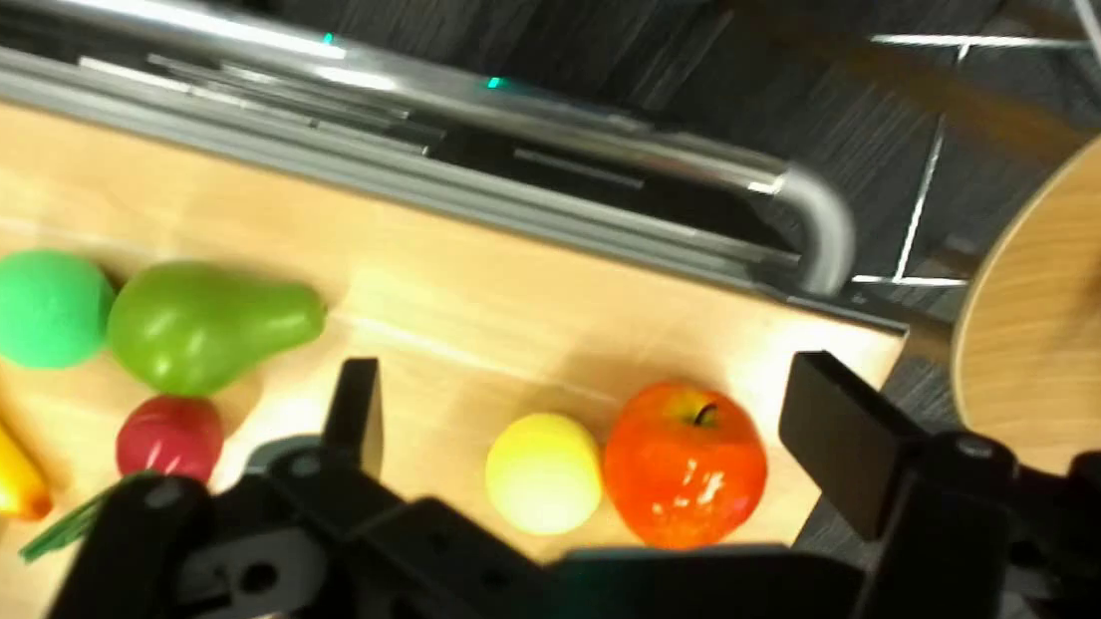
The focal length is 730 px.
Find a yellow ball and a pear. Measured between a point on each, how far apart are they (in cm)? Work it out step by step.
Yellow ball: pixel (544, 472), depth ≈ 35.4 cm
Pear: pixel (195, 327), depth ≈ 31.6 cm
Offset in the image plane ≈ 16.9 cm
Depth offset = 35.4 − 31.6 = 3.8 cm
Distance = √(offset in the image plane² + depth offset²) = √(16.9² + 3.8²) = 17.3 cm
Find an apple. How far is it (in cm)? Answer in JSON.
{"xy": [685, 468], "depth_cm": 30.9}
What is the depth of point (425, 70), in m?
0.328
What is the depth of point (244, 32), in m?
0.320
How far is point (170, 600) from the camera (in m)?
0.089
